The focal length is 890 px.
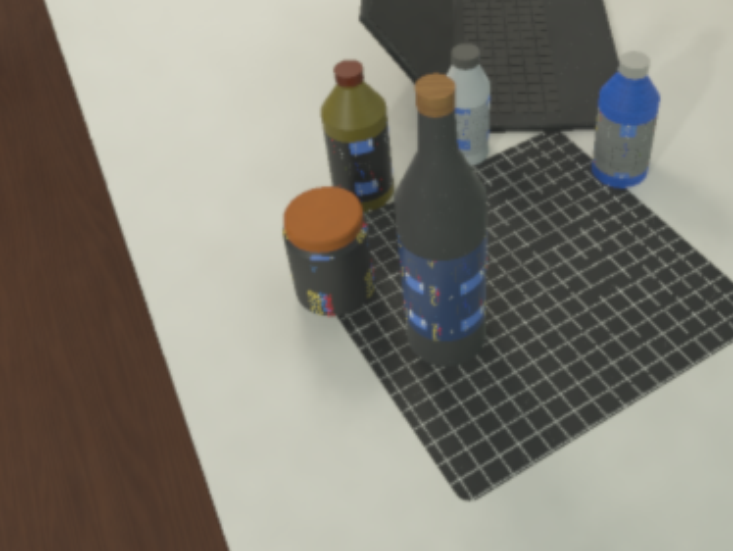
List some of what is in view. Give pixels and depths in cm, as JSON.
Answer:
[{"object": "laptop", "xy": [512, 26], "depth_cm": 116.1}, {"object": "bottle", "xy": [441, 236], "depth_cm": 70.4}]

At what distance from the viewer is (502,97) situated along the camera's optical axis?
1067 mm

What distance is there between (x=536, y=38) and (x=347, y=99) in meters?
0.382

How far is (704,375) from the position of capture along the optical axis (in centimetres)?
81.0

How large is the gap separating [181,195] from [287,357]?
26.9 cm

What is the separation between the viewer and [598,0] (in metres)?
1.184

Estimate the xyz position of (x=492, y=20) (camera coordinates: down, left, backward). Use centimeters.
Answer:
(-34.6, -17.3, -117.3)

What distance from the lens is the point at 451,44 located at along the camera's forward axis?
1.126 metres

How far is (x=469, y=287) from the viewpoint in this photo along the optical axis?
2.500 ft

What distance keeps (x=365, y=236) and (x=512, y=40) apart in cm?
45.4

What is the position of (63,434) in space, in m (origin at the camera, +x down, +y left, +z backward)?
(0.273, 0.528, -1.626)

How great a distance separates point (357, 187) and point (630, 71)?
0.308 meters

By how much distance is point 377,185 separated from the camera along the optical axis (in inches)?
37.63

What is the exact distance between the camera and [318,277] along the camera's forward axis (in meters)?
0.840

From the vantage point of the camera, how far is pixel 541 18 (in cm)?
116.7
